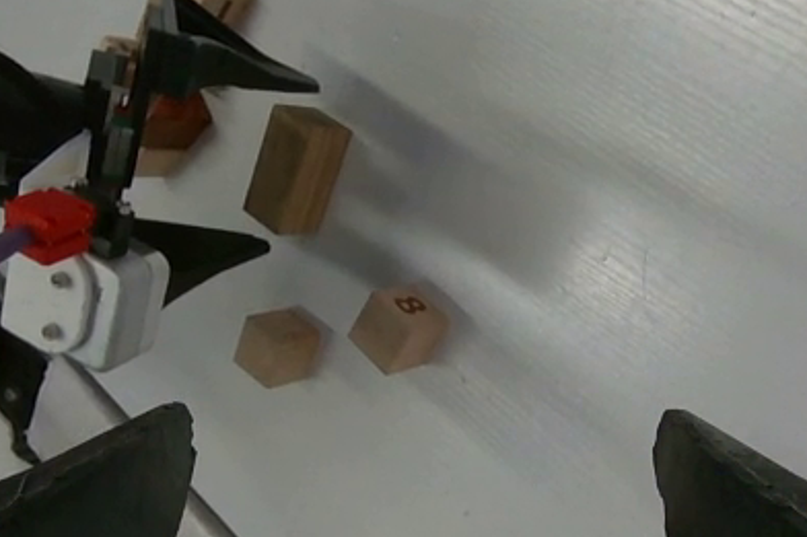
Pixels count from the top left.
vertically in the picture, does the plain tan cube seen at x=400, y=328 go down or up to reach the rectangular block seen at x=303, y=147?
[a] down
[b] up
b
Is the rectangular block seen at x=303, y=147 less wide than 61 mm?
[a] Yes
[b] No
a
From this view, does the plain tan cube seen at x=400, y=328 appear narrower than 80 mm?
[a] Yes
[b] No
a
